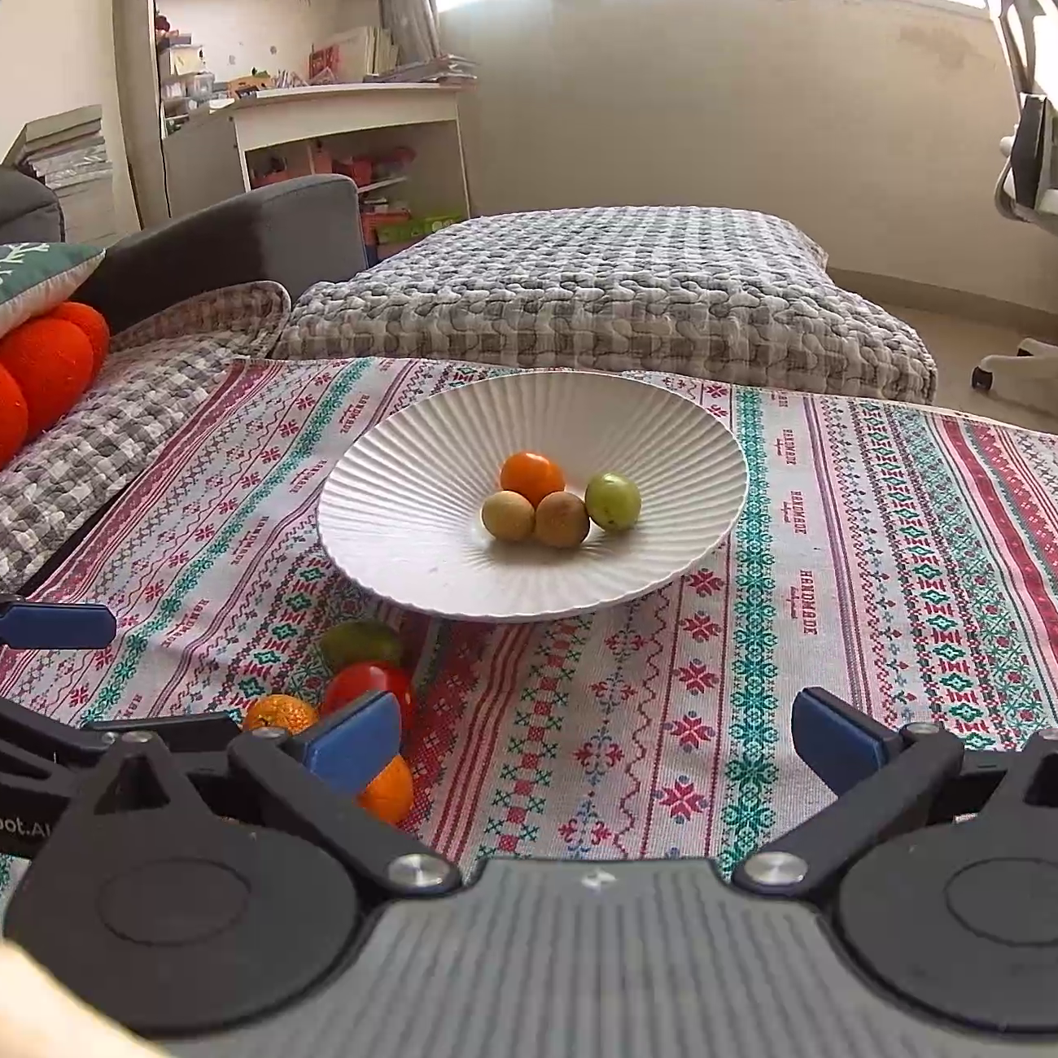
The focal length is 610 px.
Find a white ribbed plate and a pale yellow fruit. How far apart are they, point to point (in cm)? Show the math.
White ribbed plate: pixel (404, 497), depth ≈ 30.6 cm
Pale yellow fruit: pixel (508, 516), depth ≈ 29.0 cm
Difference in the image plane ≈ 5.9 cm
Depth difference = 30.6 − 29.0 = 1.6 cm
Total distance = √(difference in the image plane² + depth difference²) = √(5.9² + 1.6²) = 6.1 cm
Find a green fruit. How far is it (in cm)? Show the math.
Position in the image: (611, 497)
Edges: (613, 473), (613, 531)
Apparent size = 531 − 473 = 58 px
Real size ≈ 2.7 cm
Depth = focal length × real size ÷ apparent size = 610 × 2.7 ÷ 58 = 28.4 cm
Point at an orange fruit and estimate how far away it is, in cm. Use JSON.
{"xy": [530, 475], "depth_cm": 30.4}
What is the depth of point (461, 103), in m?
1.536
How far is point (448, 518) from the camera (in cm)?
30.8
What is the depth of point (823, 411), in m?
0.395
